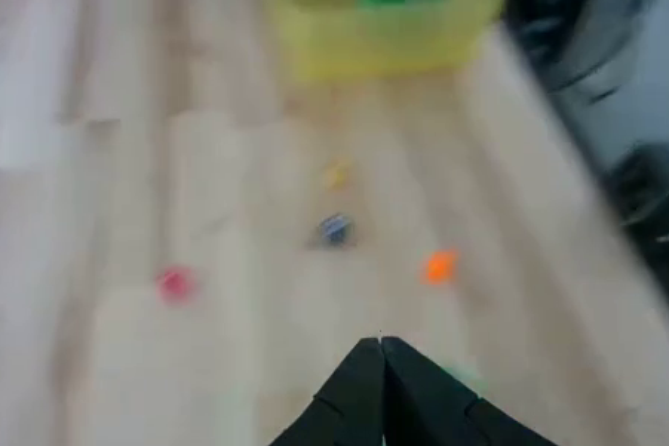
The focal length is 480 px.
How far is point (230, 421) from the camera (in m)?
0.262
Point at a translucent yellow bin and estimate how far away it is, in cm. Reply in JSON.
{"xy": [361, 37], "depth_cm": 39.2}
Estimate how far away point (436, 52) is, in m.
0.425
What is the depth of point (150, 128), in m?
0.374
